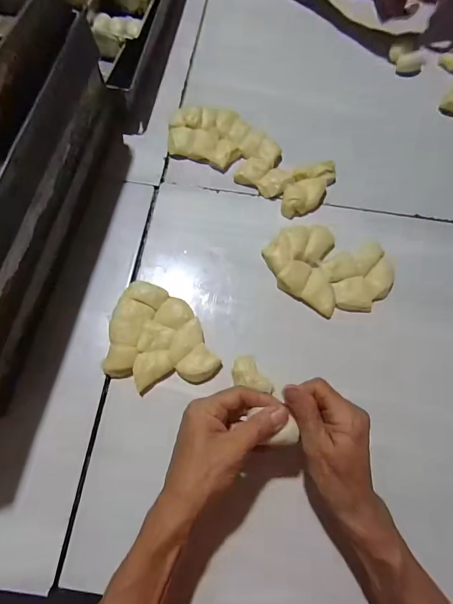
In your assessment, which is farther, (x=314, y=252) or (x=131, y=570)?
(x=314, y=252)

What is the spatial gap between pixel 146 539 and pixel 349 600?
0.758ft

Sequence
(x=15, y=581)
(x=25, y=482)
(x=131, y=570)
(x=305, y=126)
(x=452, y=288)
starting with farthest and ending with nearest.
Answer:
1. (x=305, y=126)
2. (x=452, y=288)
3. (x=25, y=482)
4. (x=15, y=581)
5. (x=131, y=570)

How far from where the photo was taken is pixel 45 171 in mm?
382

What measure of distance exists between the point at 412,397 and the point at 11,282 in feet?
2.06

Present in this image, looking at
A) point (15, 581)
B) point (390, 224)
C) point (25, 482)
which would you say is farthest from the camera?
point (390, 224)

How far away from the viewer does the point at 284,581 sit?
14.78 inches

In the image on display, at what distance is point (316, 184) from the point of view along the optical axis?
1.649ft

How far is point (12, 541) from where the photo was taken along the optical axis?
0.36 meters

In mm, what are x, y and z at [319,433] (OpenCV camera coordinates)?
(81, 115, 313)

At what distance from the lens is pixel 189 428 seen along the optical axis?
0.31m

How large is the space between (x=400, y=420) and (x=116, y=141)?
660mm

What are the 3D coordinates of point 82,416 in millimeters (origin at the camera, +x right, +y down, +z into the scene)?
(-176, 140, 436)

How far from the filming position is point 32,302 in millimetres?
419

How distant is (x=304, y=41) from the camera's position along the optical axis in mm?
692

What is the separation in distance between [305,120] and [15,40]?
1.906 ft

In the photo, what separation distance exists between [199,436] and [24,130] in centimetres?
32.2

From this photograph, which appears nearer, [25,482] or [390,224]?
[25,482]

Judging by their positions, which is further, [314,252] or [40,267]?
[314,252]

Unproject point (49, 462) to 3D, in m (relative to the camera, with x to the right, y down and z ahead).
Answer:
(-0.200, 0.181, 0.403)

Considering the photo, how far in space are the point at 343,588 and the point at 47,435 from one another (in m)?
0.36

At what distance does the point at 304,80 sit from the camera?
2.370 ft

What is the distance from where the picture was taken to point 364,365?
2.252 feet
